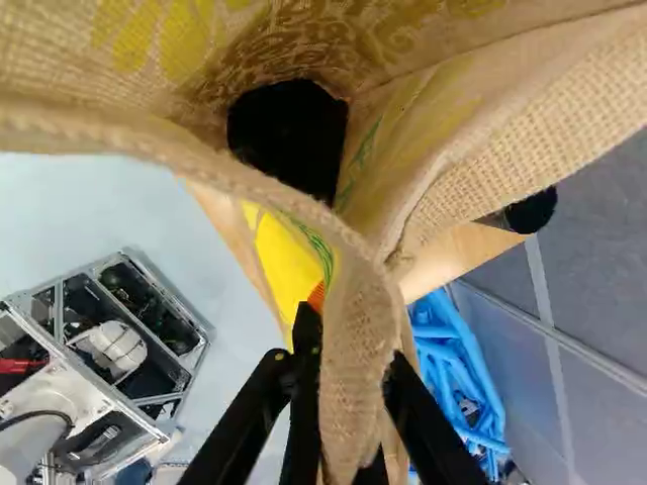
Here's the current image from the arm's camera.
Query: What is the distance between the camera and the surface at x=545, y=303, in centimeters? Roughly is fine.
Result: 70 centimeters
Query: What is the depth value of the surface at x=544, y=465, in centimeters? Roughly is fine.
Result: 120 centimeters
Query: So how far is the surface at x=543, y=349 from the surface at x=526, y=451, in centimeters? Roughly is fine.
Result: 107 centimeters
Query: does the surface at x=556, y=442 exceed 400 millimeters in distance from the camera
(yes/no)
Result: yes
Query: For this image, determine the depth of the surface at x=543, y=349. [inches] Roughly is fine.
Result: 31 inches
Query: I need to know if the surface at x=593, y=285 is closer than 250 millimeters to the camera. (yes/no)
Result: no
